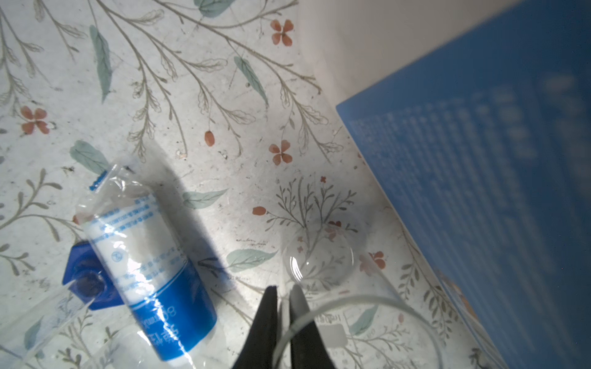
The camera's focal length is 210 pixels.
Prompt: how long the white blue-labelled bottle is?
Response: about 9.7 centimetres

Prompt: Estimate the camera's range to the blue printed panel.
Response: about 4.3 centimetres

